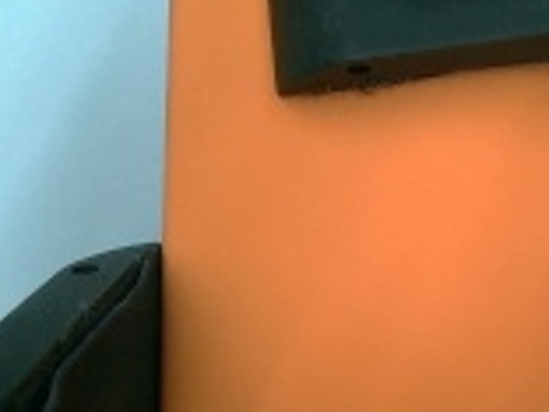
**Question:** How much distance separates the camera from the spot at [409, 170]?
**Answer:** 9cm

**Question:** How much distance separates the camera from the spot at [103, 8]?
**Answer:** 24cm

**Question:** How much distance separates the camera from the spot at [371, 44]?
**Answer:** 8cm

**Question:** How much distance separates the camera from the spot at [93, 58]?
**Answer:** 24cm

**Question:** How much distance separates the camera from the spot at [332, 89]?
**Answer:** 9cm

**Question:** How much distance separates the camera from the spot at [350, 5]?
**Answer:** 8cm

